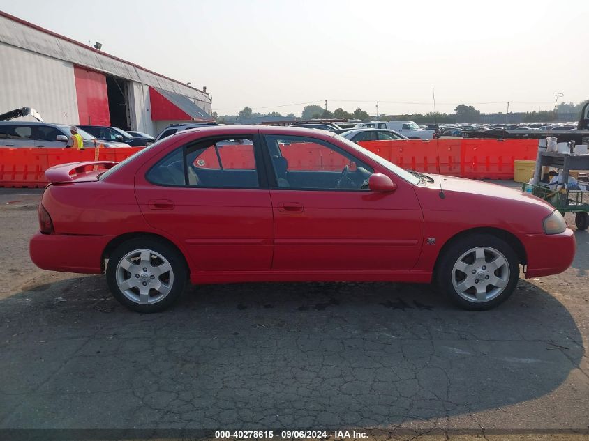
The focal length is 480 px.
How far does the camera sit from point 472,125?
58.3 m

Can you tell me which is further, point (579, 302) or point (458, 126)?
point (458, 126)

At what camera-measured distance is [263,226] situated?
423 centimetres

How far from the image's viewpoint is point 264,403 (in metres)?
3.02

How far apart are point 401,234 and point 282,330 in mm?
1326

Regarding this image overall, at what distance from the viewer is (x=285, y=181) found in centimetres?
434

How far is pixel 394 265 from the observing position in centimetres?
437

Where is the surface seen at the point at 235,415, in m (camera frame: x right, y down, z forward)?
(-0.35, 1.17, 2.90)

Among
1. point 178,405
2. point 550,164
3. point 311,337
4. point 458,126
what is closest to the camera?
point 178,405

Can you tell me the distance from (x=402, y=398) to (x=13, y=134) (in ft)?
52.2

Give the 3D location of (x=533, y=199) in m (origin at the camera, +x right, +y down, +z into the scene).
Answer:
(2.27, -0.20, 4.59)

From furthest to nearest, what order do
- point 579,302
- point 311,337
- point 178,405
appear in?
point 579,302 > point 311,337 > point 178,405

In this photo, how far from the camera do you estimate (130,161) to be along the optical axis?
438cm

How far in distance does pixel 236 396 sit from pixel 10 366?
5.68 feet

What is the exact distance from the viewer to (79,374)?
11.1 feet

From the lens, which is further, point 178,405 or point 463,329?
point 463,329

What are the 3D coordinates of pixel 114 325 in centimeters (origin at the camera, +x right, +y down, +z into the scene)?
(-156, 91, 420)

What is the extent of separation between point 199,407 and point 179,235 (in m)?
1.69

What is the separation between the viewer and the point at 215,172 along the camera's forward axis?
4426mm

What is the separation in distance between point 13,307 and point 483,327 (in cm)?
430

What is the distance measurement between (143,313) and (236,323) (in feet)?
2.94

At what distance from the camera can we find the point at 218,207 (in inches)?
166

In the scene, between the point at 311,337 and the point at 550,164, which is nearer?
the point at 311,337
